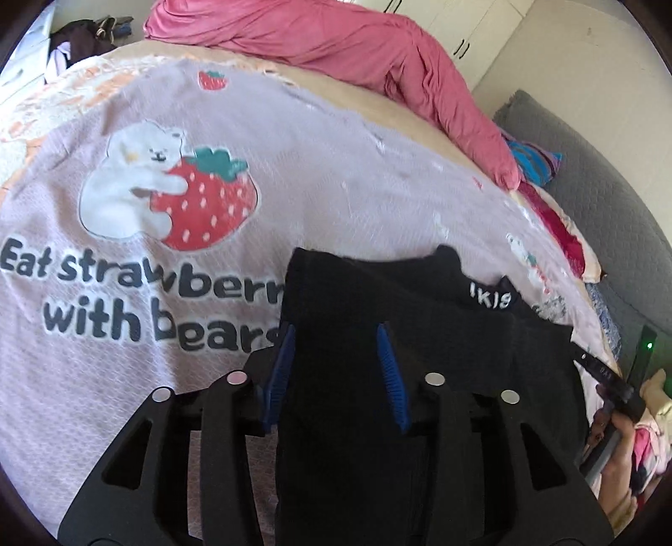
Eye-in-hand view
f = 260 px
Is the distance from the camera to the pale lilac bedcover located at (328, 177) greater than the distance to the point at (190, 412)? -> yes
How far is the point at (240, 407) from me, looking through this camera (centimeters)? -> 6.6 centimeters
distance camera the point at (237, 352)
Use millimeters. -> 126 millimeters
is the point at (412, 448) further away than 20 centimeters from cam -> no
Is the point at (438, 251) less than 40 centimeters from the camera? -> yes
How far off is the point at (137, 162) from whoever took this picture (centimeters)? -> 15.5 centimeters
